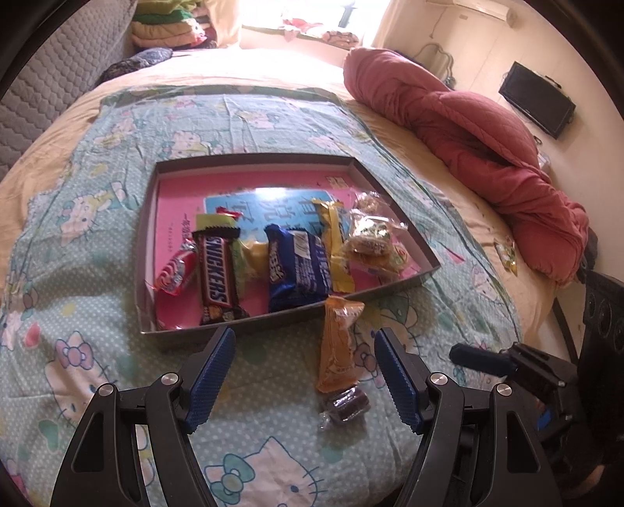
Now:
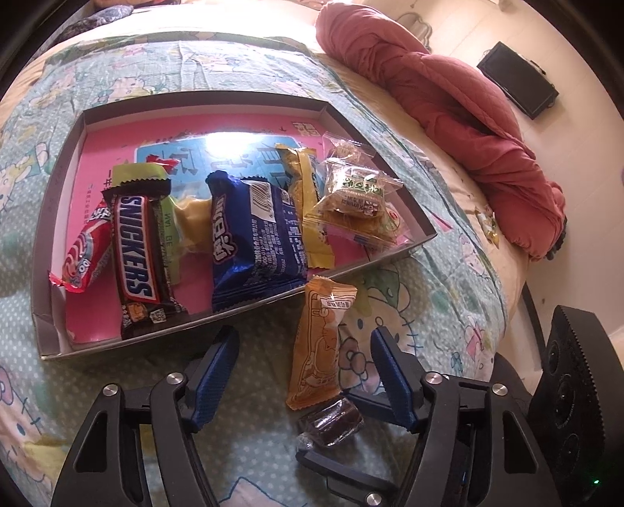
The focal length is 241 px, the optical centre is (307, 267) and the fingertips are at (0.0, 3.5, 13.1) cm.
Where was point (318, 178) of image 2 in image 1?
[344, 225]
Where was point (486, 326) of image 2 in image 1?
[493, 345]
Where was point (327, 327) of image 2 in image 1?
[340, 329]
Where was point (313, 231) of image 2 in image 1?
[338, 265]
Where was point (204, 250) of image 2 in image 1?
[262, 275]
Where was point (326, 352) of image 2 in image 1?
[342, 348]
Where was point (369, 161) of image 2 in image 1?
[386, 209]
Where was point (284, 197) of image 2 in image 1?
[317, 242]
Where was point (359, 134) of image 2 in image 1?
[379, 185]
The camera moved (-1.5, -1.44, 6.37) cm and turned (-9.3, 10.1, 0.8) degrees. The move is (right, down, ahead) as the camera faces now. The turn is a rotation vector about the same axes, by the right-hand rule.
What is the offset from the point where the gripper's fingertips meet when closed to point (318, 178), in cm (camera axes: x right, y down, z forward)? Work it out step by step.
In image 1: (344, 225)
Lens distortion: small
Without the rotation = (344, 225) rotated by (9.3, -10.1, -0.8) degrees = (301, 184)
Shift in x = 301 - 318 = -17 px
Pixels from centre = 301 - 307 = -6 px
Depth = (focal length * move right - pixels from centre * move ahead) / shift = (241 * (-1.5) - (-6) * 6.37) / (-17) = (-361.5 - (-38.22)) / (-17) = -323.28 / (-17) = 19.0 cm
Right of the camera ≈ 0.9 cm
Down from the camera ≈ -7.5 cm
Offset = (right, down, depth) - fingertips = (0.9, -7.5, 19.0) - (0.0, 3.5, 13.1) = (0.9, -11.0, 5.9) cm
Would closing now pinch that exact spot? no
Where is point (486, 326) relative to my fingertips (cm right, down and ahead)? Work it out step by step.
In image 1: (493, 345)
Lens distortion: too large to triangulate
Depth by eye ≈ 22.5 cm
Right of the camera ≈ 21.6 cm
Down from the camera ≈ 7.1 cm
Offset = (right, down, depth) - fingertips = (21.6, 7.1, 22.5) - (0.0, 3.5, 13.1) = (21.6, 3.6, 9.4) cm
Would closing now pinch that exact spot? no
